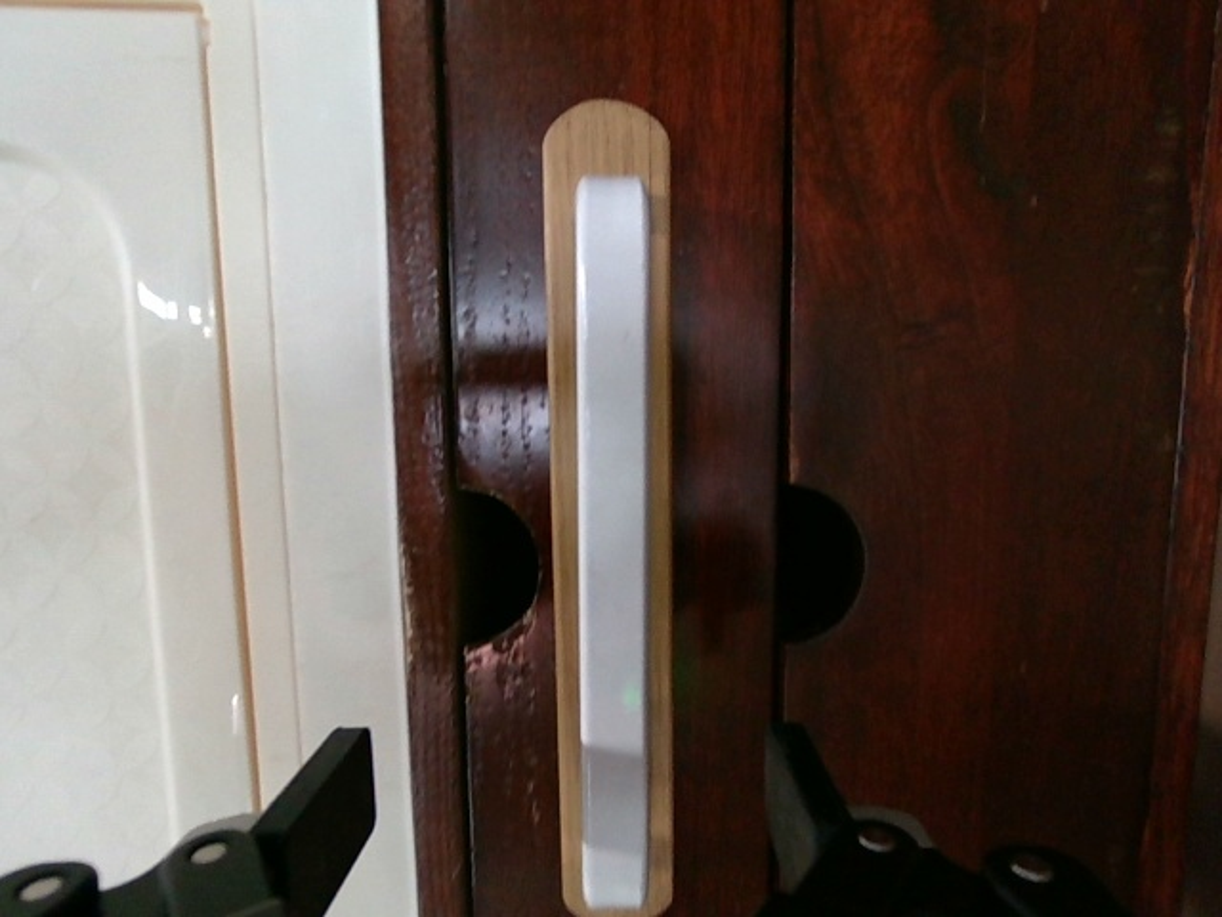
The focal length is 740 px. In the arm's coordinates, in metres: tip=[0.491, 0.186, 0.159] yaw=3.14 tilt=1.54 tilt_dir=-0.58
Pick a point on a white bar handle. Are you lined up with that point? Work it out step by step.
White bar handle: at (615, 535)
Going straight down, the gripper lands at: (582, 705)
Gap right in the image ≈ 0.026 m
Gap up in the image ≈ 0.031 m
Image right, in the arm's axes = (cos(yaw), sin(yaw)) = (cos(3.14), sin(3.14)) = (-1.000, 0.002)
Image up, in the arm's axes = (-sin(yaw), cos(yaw)) = (-0.002, -1.000)
Move = gap right × image right + gap up × image up = 0.026 × (-1.000, 0.002) + 0.031 × (-0.002, -1.000) = (-0.026, -0.031) m
New position = tip + move = (0.491, 0.186) + (-0.026, -0.031) = (0.465, 0.155) m
Length of the move = √((-0.026)² + (-0.031)²) = 0.040 m
Lined up (within 0.02 m)? 0.040 ≥ 0.02, so no
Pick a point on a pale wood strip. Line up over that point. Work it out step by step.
Pale wood strip: at (560, 575)
Going straight down, the gripper lands at: (582, 705)
Gap right in the image ≈ -0.007 m
Gap up in the image ≈ 0.032 m
Image right, in the arm's axes = (cos(yaw), sin(yaw)) = (cos(3.14), sin(3.14)) = (-1.000, 0.002)
Image up, in the arm's axes = (-sin(yaw), cos(yaw)) = (-0.002, -1.000)
Move = gap right × image right + gap up × image up = -0.007 × (-1.000, 0.002) + 0.032 × (-0.002, -1.000) = (0.007, -0.032) m
New position = tip + move = (0.491, 0.186) + (0.007, -0.032) = (0.498, 0.154) m
Length of the move = √(0.007² + (-0.032)²) = 0.033 m
Lined up already (within 0.02 m)? 0.033 ≥ 0.02, so no
